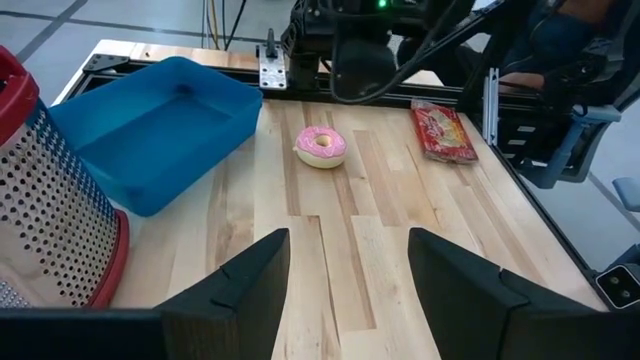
Operator: Could you check if the surface at (467, 173) is closer to the camera than 100 cm? True or false?
Robot: true
Operator: Which sits further from the lens, the surface at (494, 212) or the surface at (306, 69)?
Robot: the surface at (306, 69)
Operator: need distance the surface at (453, 125) to the surface at (306, 69)
Give it in centimetres. Round it.
Robot: 31 cm
Operator: The surface at (34, 239) is how far from the camera (centimetres)? Round it.
Robot: 23 cm
Operator: Determine whether the surface at (453, 125) is positioned farther from the camera than the surface at (478, 186). True or false?
Robot: true
